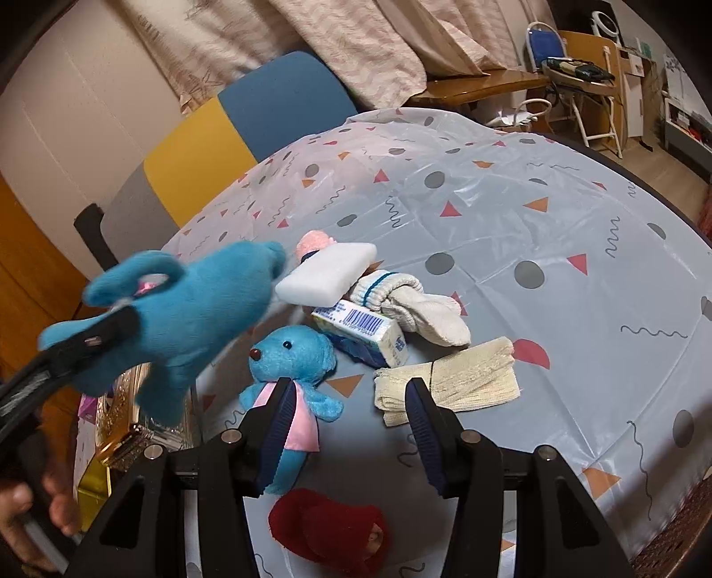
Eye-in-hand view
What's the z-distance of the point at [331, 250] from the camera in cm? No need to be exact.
around 26 centimeters
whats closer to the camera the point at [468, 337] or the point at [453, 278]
the point at [468, 337]
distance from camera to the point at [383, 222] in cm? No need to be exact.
around 34 centimeters
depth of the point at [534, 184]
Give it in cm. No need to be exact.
around 27 centimeters
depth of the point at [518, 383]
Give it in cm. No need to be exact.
around 17 centimeters
